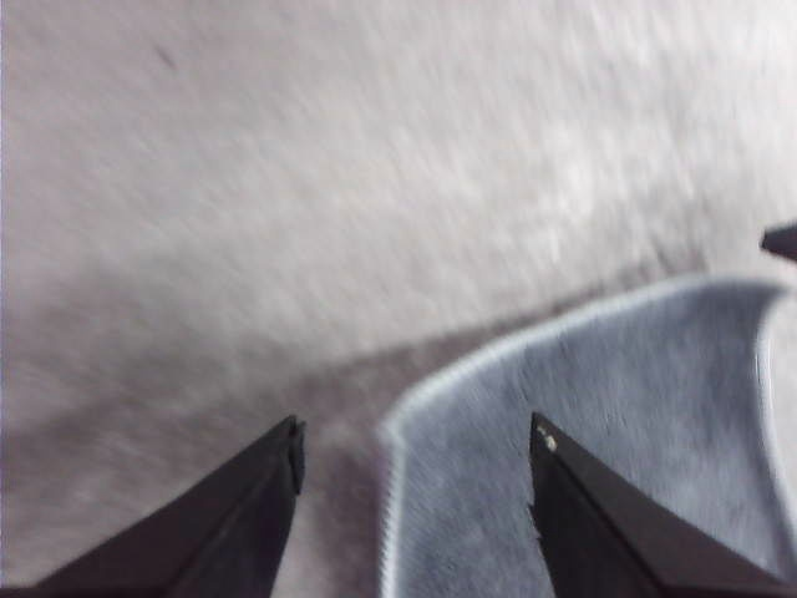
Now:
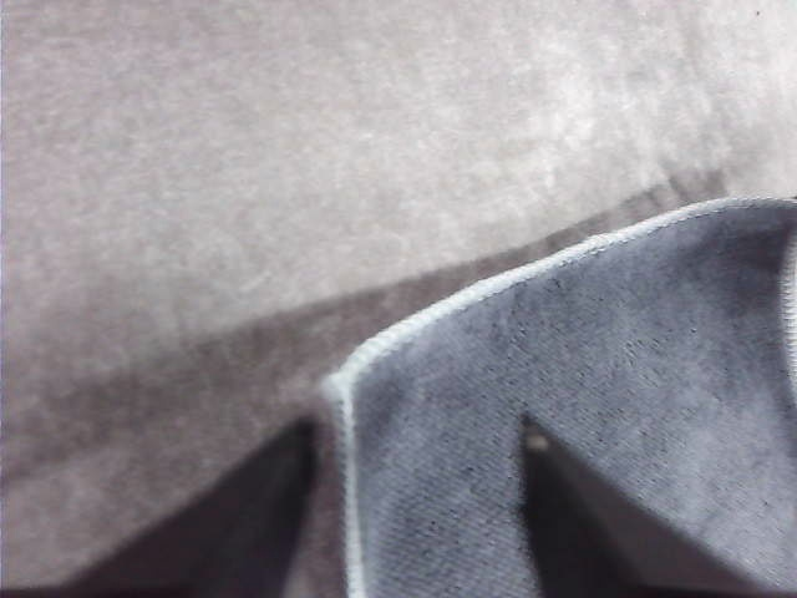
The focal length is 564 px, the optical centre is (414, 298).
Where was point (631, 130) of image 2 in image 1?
[625, 209]
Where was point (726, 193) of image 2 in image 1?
[707, 267]
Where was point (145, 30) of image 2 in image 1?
[228, 116]
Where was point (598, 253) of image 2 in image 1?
[596, 320]
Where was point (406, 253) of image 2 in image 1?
[433, 313]
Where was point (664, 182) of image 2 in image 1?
[652, 255]
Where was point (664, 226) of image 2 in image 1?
[653, 296]
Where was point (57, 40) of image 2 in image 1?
[158, 122]
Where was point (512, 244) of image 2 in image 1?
[521, 306]
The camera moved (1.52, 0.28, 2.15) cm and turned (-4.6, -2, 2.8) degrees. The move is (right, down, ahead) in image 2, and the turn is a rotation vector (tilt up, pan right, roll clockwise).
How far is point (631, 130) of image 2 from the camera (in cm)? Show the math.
In image 1: (625, 209)
Lens distortion: small
Without the rotation = (625, 209) rotated by (4.6, 2, -2.8) degrees = (646, 149)
Parallax in y = 149 − 130 = 19 px
Pixels from centre = 149 − 298 = -149 px
Depth = (focal length × move down − pixels from centre × move ahead) ÷ parallax = (564 × 0.28 − (-149) × 2.15) ÷ 19 = (157.92 − (-320.35)) ÷ 19 = 478.27 ÷ 19 = 25.2 cm
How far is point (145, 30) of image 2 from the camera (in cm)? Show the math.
In image 1: (228, 116)
Lens distortion: small
Without the rotation = (228, 116) rotated by (4.6, 2, -2.8) degrees = (235, 76)
Parallax in x = 235 − 145 = 90 px
Pixels from centre = 235 − 414 = -179 px
Depth = (focal length × move right − pixels from centre × move ahead) ÷ parallax = (564 × 1.52 − (-179) × 2.15) ÷ 90 = (857.28 − (-384.85)) ÷ 90 = 1242.13 ÷ 90 = 13.8 cm
